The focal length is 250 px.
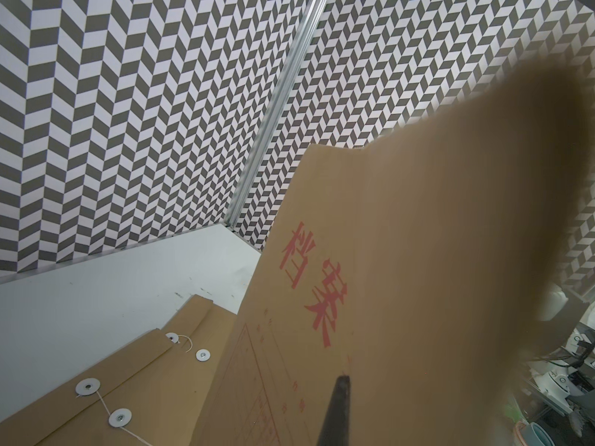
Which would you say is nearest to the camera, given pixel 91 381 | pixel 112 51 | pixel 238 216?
pixel 91 381

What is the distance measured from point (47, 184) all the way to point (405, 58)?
78.1 centimetres

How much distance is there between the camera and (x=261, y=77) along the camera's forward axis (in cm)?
70.3

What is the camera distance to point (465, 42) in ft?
1.93

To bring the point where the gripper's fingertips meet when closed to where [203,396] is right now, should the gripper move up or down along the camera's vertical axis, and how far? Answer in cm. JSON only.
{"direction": "down", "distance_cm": 22.5}

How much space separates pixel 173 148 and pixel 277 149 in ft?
0.99

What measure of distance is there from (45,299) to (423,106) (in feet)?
2.88

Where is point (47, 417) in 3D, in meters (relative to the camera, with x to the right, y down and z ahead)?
(-0.315, 0.234, 0.361)

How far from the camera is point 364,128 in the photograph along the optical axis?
27.97 inches

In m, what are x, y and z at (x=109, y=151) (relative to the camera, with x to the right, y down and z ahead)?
(-0.330, -0.116, 0.521)

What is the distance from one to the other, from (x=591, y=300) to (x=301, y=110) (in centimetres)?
96.1

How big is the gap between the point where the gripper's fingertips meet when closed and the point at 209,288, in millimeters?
610

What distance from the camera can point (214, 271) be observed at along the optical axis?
2.312 ft

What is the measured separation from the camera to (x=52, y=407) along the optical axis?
371 millimetres

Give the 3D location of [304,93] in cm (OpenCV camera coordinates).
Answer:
(2.9, -35.1, 75.8)

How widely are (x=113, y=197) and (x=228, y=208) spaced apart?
367 millimetres

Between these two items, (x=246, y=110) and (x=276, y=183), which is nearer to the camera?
(x=246, y=110)

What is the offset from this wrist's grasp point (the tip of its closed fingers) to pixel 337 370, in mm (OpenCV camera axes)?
(0, -1, 4)

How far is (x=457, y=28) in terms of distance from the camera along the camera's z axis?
589mm

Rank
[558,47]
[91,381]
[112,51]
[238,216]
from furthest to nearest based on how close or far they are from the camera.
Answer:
[238,216], [558,47], [112,51], [91,381]

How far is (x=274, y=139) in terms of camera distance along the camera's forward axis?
0.82m

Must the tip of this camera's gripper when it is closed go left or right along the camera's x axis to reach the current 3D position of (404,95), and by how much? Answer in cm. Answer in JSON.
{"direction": "right", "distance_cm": 27.9}

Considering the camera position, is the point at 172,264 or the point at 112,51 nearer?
the point at 112,51

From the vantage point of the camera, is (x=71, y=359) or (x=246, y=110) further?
(x=246, y=110)

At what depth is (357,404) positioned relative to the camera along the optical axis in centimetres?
7.0

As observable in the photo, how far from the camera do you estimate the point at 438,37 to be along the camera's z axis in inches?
23.92
